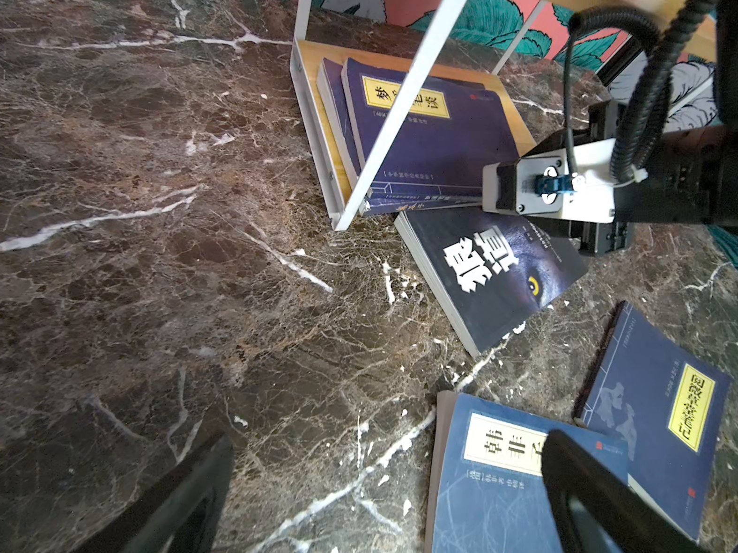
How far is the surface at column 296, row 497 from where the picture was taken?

About 207 mm

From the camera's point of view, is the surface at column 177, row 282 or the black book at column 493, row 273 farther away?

The black book at column 493, row 273

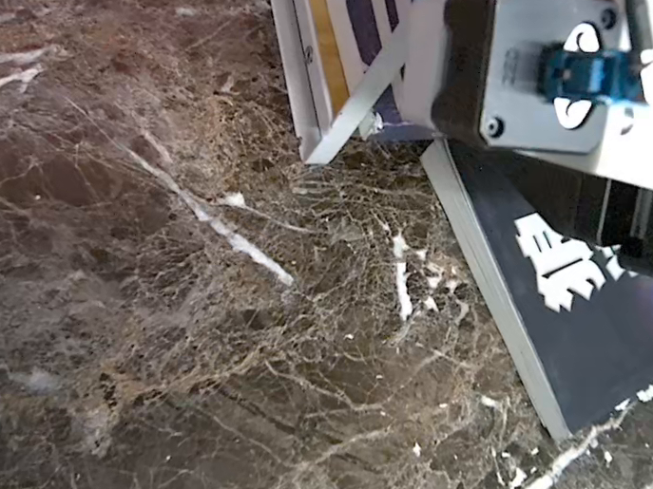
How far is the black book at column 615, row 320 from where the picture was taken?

About 311 mm

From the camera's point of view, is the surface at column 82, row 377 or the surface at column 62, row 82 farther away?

The surface at column 62, row 82

